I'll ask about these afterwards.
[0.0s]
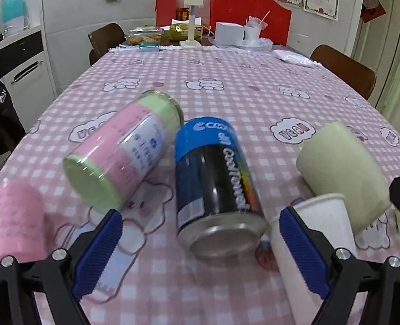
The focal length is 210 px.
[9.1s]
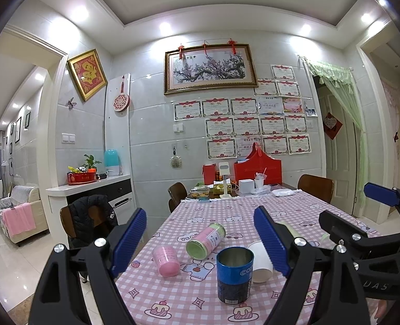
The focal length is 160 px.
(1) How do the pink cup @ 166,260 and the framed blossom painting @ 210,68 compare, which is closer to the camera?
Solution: the pink cup
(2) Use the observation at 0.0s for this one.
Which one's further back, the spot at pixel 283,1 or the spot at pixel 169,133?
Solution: the spot at pixel 283,1
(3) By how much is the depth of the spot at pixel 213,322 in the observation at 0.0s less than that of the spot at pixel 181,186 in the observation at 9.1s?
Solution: 1.211 meters
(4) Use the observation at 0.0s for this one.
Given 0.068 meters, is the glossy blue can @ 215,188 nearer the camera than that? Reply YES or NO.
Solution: NO
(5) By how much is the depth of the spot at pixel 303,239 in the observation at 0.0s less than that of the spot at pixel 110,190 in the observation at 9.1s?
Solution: 1.175 meters
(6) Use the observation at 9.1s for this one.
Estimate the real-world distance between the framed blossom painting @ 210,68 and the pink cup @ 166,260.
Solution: 1.686 meters
